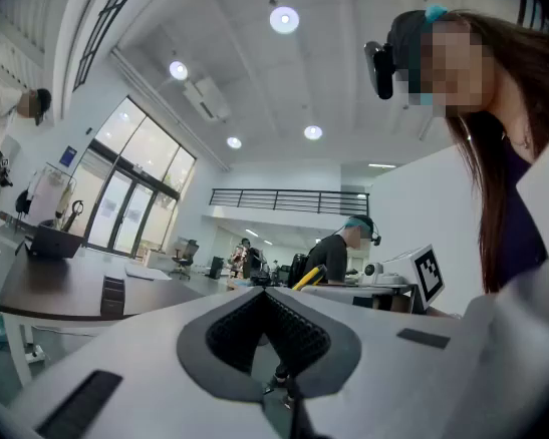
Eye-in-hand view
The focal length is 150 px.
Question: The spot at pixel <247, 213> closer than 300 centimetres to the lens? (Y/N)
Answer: N

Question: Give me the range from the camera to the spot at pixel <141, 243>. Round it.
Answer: 364 centimetres

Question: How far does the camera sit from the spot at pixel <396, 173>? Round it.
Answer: 269 centimetres

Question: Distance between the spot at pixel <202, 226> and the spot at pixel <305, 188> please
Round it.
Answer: 421 centimetres

